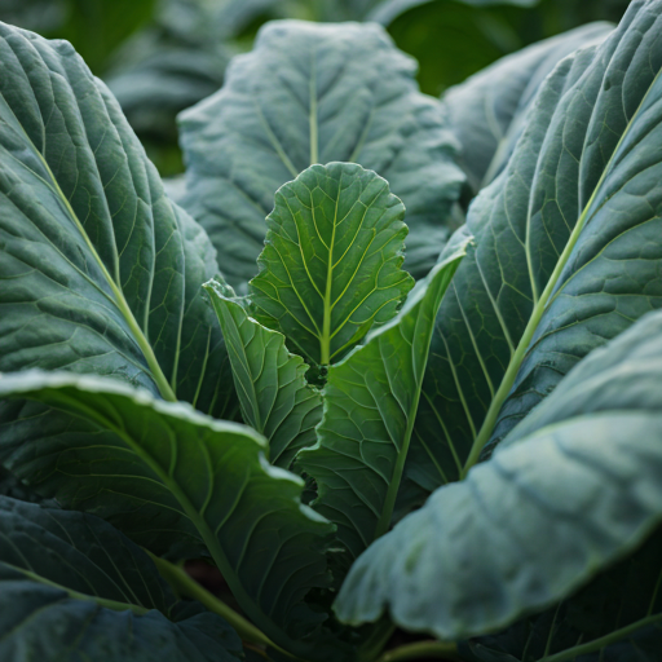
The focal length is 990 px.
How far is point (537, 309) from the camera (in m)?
0.464
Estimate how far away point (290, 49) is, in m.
0.581
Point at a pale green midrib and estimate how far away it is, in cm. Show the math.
Position in the image: (113, 286)
Endpoints: (17, 118), (175, 400)
Span in pixels = √((175 - 17)² + (400 - 118)²) = 323 px
Real span ≈ 15.2 cm
Depth = focal length · real span / span in pixels = 990 · 15.2 / 323 = 46.6 cm
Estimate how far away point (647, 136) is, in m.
0.429
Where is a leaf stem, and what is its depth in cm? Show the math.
Position in the image: (211, 603)
Endpoints: (145, 550), (291, 656)
Span in pixels = √((291 - 145)² + (656 - 550)²) = 180 px
Real span ≈ 9.0 cm
Depth = focal length · real span / span in pixels = 990 · 9.0 / 180 = 49.5 cm
